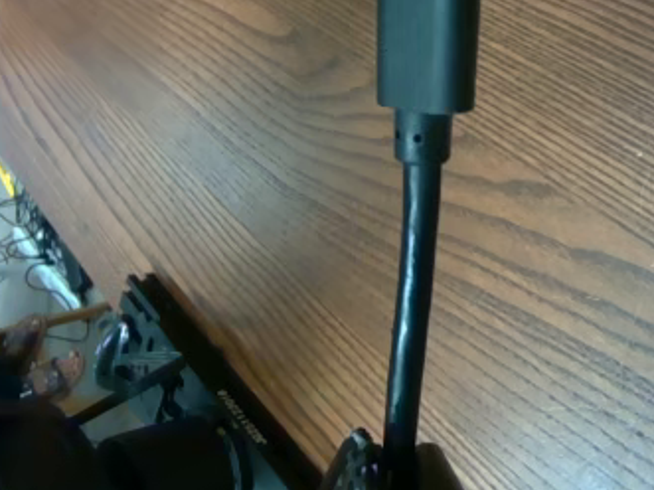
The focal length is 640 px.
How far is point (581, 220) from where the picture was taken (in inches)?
9.71

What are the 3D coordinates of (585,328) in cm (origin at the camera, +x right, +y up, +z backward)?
(10.4, -3.4, -24.8)

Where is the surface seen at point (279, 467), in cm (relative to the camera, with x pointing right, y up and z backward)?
(-2.5, -12.1, -35.6)

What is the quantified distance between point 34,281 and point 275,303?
9.141 feet

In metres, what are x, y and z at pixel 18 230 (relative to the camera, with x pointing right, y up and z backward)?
(-1.327, 0.066, -2.968)

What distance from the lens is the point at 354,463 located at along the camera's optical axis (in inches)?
3.27

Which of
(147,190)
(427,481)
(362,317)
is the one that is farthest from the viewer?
(147,190)

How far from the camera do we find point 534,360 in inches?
10.41

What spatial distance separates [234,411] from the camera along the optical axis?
382 mm

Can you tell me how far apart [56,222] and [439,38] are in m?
0.58

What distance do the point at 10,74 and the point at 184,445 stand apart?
479mm

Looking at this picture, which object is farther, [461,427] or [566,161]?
[461,427]

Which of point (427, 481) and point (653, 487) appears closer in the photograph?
point (427, 481)

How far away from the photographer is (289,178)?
37.4 cm

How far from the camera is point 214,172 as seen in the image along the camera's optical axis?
42.6 centimetres

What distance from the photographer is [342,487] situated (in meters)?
0.08

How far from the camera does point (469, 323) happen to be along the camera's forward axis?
28.8cm

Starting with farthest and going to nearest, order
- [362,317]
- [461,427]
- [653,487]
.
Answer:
1. [362,317]
2. [461,427]
3. [653,487]

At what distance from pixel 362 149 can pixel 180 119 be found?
6.74 inches

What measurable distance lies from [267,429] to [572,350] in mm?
196

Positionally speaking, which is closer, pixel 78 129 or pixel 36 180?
pixel 78 129

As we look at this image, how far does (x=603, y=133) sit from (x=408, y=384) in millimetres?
192

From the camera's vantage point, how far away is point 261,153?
1.281 ft
